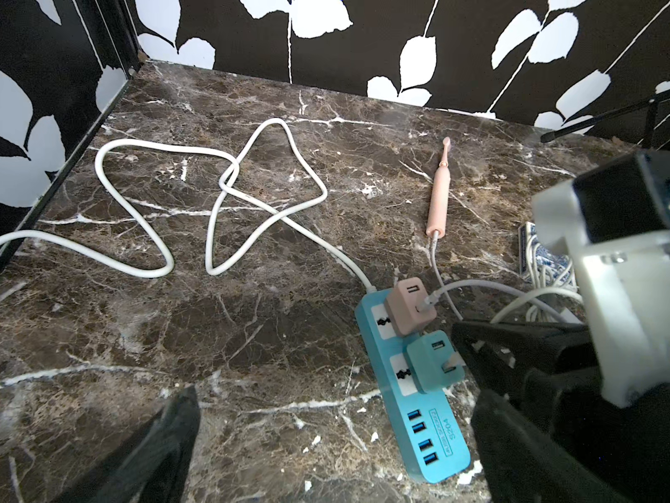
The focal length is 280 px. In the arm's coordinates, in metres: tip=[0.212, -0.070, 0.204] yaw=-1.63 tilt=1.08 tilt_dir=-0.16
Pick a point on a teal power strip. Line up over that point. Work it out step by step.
Teal power strip: at (434, 447)
Spot straight below the gripper: (291, 433)
Offset right in the picture ≈ 0.119 m
Offset up in the picture ≈ -0.011 m
Picture right, in the arm's axes = (cos(yaw), sin(yaw)) = (cos(-1.63), sin(-1.63)) = (-0.059, -0.998)
Picture up, in the arm's axes = (-sin(yaw), cos(yaw)) = (0.998, -0.059)
Move = offset right × picture right + offset up × picture up = 0.119 × (-0.059, -0.998) + (-0.011) × (0.998, -0.059) = (-0.018, -0.118) m
New position = tip + move = (0.212, -0.070) + (-0.018, -0.118) = (0.194, -0.188) m
Distance to move = √((-0.018)² + (-0.118)²) = 0.119 m
Lined up before moving (within 0.02 m)? 0.119 ≥ 0.02, so no
